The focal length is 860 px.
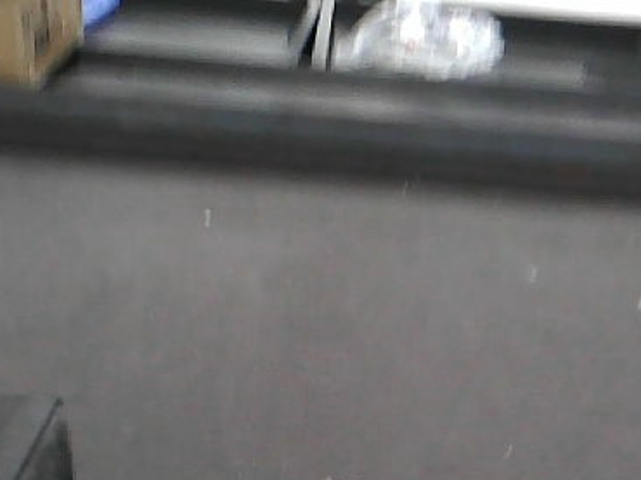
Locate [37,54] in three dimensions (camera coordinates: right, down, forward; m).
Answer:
(-0.317, -0.208, 0.975)

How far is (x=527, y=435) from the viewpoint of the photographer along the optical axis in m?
0.574

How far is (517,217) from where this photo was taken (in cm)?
85.9

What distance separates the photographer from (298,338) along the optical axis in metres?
0.656

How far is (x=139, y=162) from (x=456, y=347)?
0.428 metres

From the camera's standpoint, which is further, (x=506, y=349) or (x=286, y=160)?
(x=286, y=160)

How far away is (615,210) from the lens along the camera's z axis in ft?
2.916

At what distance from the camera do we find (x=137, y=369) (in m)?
0.613

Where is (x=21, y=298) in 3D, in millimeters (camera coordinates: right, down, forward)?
(-232, 46, 681)

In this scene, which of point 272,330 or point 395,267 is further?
point 395,267

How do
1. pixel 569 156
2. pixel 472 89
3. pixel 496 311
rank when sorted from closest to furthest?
1. pixel 496 311
2. pixel 569 156
3. pixel 472 89

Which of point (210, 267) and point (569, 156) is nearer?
point (210, 267)

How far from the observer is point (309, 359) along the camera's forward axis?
63.4cm

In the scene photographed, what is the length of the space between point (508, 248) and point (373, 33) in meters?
0.919

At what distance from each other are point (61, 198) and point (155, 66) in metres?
0.373

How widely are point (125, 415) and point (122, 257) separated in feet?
0.669

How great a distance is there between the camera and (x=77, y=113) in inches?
35.19

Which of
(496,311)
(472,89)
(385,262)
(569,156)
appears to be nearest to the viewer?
(496,311)

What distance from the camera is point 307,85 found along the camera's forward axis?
3.759 feet

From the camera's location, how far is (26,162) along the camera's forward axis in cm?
89.9

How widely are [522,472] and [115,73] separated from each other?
0.819 meters

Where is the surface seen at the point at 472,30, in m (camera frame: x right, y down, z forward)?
(0.286, -0.398, 1.604)

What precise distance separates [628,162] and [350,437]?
1.617 ft
